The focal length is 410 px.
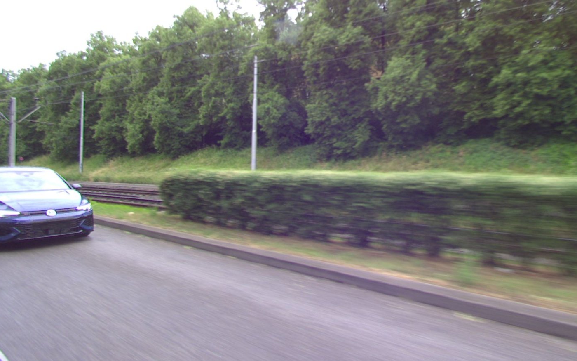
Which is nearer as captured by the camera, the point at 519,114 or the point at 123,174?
the point at 519,114

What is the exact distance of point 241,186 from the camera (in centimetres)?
871

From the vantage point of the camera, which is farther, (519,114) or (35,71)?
(35,71)

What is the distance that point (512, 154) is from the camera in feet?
78.4

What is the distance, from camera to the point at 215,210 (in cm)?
1061

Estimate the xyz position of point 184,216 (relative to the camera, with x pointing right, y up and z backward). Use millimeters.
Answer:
(-2633, -881, -10815)

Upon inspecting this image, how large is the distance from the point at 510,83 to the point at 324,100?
535 inches

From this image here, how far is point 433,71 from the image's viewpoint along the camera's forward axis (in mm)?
27192

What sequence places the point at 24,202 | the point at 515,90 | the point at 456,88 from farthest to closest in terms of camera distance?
the point at 456,88, the point at 515,90, the point at 24,202

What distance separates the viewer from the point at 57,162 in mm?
62396

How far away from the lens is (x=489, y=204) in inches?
206

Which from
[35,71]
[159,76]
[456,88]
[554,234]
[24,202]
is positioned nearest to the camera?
[554,234]

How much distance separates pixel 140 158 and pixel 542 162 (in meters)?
42.4

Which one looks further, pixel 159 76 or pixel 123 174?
pixel 159 76

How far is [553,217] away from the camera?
4.91 meters

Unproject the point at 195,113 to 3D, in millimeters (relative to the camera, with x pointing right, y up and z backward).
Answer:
(-10149, 7113, -45683)

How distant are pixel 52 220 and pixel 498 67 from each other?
25465 mm

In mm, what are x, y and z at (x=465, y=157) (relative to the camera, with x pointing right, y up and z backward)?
(11253, 1416, -25319)

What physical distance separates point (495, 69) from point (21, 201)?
84.2 feet

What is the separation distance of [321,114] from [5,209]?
2498cm

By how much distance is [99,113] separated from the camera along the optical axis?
59756 mm

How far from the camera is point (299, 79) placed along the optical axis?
37862 mm

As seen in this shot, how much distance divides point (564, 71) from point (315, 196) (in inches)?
865
